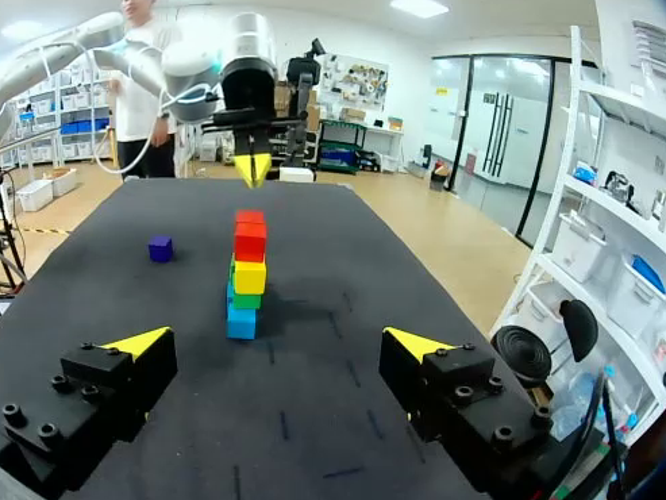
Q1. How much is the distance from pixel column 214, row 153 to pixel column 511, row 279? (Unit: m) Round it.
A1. Around 3.98 m.

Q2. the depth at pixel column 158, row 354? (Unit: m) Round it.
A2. Around 0.08 m.

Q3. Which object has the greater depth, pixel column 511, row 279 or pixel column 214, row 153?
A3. Pixel column 214, row 153.

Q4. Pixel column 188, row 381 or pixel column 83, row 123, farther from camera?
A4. Pixel column 83, row 123.

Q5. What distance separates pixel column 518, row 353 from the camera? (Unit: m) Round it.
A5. Around 0.89 m.

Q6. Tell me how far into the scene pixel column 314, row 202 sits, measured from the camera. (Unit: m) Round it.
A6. Around 0.72 m.

